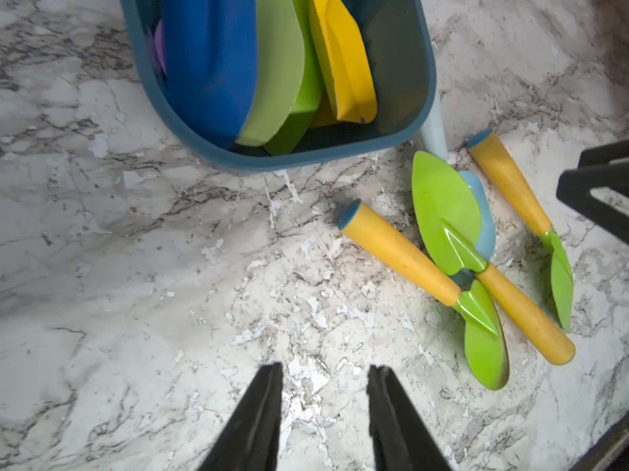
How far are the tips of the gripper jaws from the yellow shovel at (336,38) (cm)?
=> Approximately 20.3 centimeters.
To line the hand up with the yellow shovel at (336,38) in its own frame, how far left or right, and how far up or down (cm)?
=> 0.9 centimeters right; 8.7 centimeters up.
